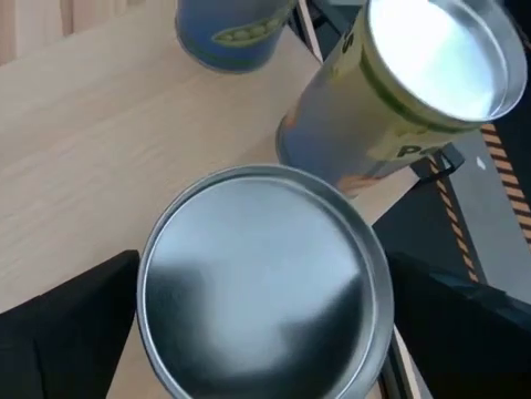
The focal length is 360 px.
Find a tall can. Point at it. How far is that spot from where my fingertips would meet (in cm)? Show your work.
Where the fingertips would meet: pixel (266, 263), depth: about 10.9 cm
Tall can: pixel (228, 29), depth: about 19.1 cm
Ahead = object depth - fingertip depth = 19.1 - 10.9 = 8.2 cm
Right of the fingertips: about -1.2 cm
Down from the fingertips: about -11.0 cm
Total distance = sqrt(ahead^2 + right^2 + down^2) = sqrt(8.2^2 + (-1.2)^2 + (-11.0)^2) = 13.8 cm
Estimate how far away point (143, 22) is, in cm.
22.4
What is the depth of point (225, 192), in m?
0.104
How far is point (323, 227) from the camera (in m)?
0.106
